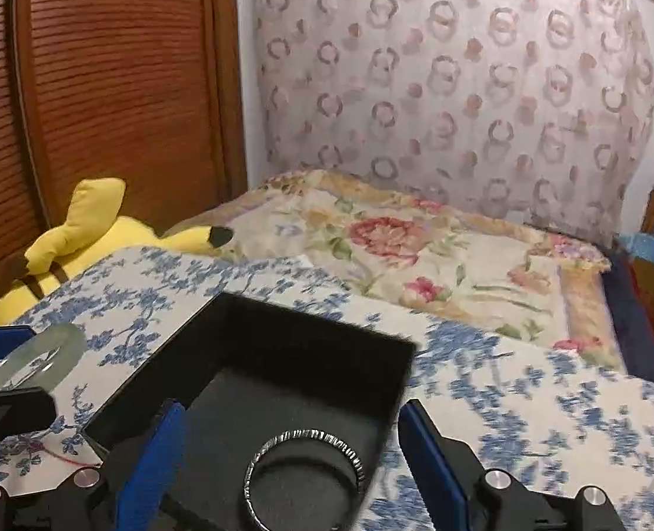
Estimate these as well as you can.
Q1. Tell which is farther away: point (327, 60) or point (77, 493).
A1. Point (327, 60) is more distant.

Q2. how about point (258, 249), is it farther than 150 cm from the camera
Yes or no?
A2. no

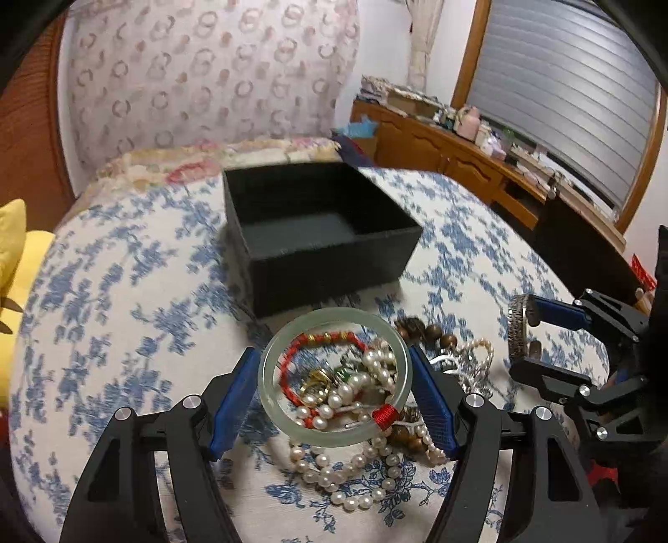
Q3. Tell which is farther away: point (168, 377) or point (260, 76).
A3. Point (260, 76) is more distant.

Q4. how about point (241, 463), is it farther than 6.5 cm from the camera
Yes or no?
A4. yes

